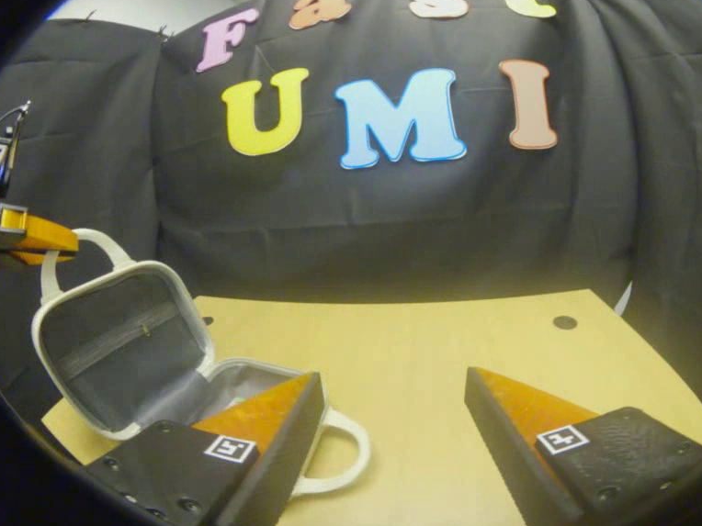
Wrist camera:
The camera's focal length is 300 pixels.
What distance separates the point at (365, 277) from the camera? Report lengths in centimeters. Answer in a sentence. Along the camera's viewing axis, the point at (365, 277) is 85.1 centimeters out.
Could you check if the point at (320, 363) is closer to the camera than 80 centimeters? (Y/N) Y
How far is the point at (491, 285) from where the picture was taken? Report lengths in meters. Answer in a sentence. Measured from the camera, the point at (491, 285) is 0.755 meters away.
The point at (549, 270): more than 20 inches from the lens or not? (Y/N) Y
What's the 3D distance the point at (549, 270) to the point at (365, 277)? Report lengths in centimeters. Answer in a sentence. A string stretched from the point at (549, 270) to the point at (365, 277) would measure 53.7 centimeters.
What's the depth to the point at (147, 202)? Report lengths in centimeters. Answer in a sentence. Along the camera's viewing axis, the point at (147, 202) is 95.2 centimeters out.
